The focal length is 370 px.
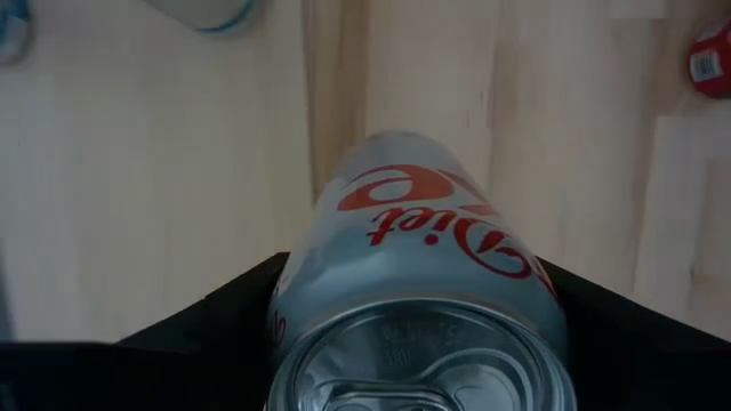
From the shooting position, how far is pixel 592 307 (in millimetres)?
71

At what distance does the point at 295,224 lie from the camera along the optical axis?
7.93 inches

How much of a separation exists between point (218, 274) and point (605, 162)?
1.062ft

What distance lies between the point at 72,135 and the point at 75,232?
0.181ft

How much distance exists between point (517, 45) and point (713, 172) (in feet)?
0.66

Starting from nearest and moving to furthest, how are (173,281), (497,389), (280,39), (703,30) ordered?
1. (497,389)
2. (280,39)
3. (173,281)
4. (703,30)

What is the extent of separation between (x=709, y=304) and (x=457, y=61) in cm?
31.5

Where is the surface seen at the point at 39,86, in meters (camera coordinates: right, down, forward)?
(-0.181, -0.068, 0.201)

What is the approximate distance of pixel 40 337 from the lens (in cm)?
22.3

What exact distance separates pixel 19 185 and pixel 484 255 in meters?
0.27

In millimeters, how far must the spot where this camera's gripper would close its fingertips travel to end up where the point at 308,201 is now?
102

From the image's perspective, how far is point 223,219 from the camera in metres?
0.20

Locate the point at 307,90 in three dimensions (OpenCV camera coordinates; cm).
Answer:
(-3.2, -6.2, 19.5)

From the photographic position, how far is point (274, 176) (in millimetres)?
199

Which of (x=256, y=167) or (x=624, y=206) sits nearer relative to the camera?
(x=256, y=167)

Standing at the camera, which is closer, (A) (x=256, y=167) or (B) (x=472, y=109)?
(A) (x=256, y=167)

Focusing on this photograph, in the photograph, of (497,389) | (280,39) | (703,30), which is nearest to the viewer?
(497,389)

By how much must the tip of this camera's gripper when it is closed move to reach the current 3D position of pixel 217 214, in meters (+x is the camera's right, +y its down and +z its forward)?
(-0.093, -0.016, 0.094)

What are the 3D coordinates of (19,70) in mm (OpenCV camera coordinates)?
(-191, -76, 201)

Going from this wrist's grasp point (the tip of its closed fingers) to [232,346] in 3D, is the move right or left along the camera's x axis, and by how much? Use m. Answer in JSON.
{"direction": "left", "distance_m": 0.034}

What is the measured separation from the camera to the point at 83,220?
21.0 centimetres

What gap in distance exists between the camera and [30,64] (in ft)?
0.66

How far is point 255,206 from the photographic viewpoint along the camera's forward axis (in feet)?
0.66

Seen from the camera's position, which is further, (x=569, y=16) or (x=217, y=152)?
(x=569, y=16)

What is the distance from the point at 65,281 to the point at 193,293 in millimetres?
79

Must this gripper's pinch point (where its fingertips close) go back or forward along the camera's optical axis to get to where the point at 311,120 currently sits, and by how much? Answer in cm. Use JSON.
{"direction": "forward", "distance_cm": 8.9}

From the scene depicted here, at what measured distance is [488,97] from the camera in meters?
0.32
